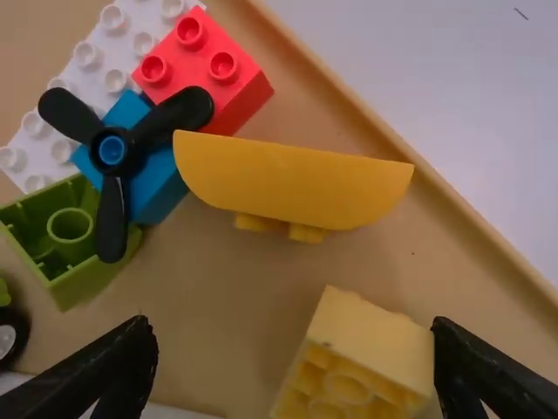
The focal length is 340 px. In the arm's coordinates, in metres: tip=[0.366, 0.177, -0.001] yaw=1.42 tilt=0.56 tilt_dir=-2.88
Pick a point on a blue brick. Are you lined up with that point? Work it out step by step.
Blue brick: at (158, 187)
Spot straight below the gripper: (305, 314)
Offset right in the image ≈ -0.043 m
Offset up in the image ≈ 0.044 m
Image right, in the arm's axes = (cos(yaw), sin(yaw)) = (cos(1.42), sin(1.42)) = (0.150, 0.989)
Image up, in the arm's axes = (-sin(yaw), cos(yaw)) = (-0.989, 0.150)
Move = offset right × image right + offset up × image up = -0.043 × (0.150, 0.989) + 0.044 × (-0.989, 0.150) = (-0.050, -0.036) m
New position = tip + move = (0.366, 0.177) + (-0.050, -0.036) = (0.316, 0.141) m
Length of the move = √((-0.050)² + (-0.036)²) = 0.062 m
Lined up (within 0.02 m)? 0.062 ≥ 0.02, so no
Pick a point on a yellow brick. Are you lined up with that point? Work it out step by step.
Yellow brick: at (362, 341)
Spot straight below the gripper: (305, 314)
Offset right in the image ≈ 0.021 m
Offset up in the image ≈ 0.003 m
Image right, in the arm's axes = (cos(yaw), sin(yaw)) = (cos(1.42), sin(1.42)) = (0.150, 0.989)
Image up, in the arm's axes = (-sin(yaw), cos(yaw)) = (-0.989, 0.150)
Move = offset right × image right + offset up × image up = 0.021 × (0.150, 0.989) + 0.003 × (-0.989, 0.150) = (0.000, 0.021) m
New position = tip + move = (0.366, 0.177) + (0.000, 0.021) = (0.366, 0.198) m
Length of the move = √(0.000² + 0.021²) = 0.021 m
Lined up (within 0.02 m)? 0.021 ≥ 0.02, so no
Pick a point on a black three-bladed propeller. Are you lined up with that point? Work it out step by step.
Black three-bladed propeller: at (114, 175)
Spot straight below the gripper: (305, 314)
Offset right in the image ≈ -0.054 m
Offset up in the image ≈ 0.046 m
Image right, in the arm's axes = (cos(yaw), sin(yaw)) = (cos(1.42), sin(1.42)) = (0.150, 0.989)
Image up, in the arm's axes = (-sin(yaw), cos(yaw)) = (-0.989, 0.150)
Move = offset right × image right + offset up × image up = -0.054 × (0.150, 0.989) + 0.046 × (-0.989, 0.150) = (-0.054, -0.047) m
New position = tip + move = (0.366, 0.177) + (-0.054, -0.047) = (0.312, 0.130) m
Length of the move = √((-0.054)² + (-0.047)²) = 0.072 m
Lined up (within 0.02 m)? 0.072 ≥ 0.02, so no
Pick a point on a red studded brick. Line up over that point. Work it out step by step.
Red studded brick: at (210, 71)
Spot straight below the gripper: (305, 314)
Offset right in the image ≈ -0.023 m
Offset up in the image ≈ 0.077 m
Image right, in the arm's axes = (cos(yaw), sin(yaw)) = (cos(1.42), sin(1.42)) = (0.150, 0.989)
Image up, in the arm's axes = (-sin(yaw), cos(yaw)) = (-0.989, 0.150)
Move = offset right × image right + offset up × image up = -0.023 × (0.150, 0.989) + 0.077 × (-0.989, 0.150) = (-0.080, -0.011) m
New position = tip + move = (0.366, 0.177) + (-0.080, -0.011) = (0.286, 0.166) m
Length of the move = √((-0.080)² + (-0.011)²) = 0.081 m
Already lined up (within 0.02 m)? 0.081 ≥ 0.02, so no
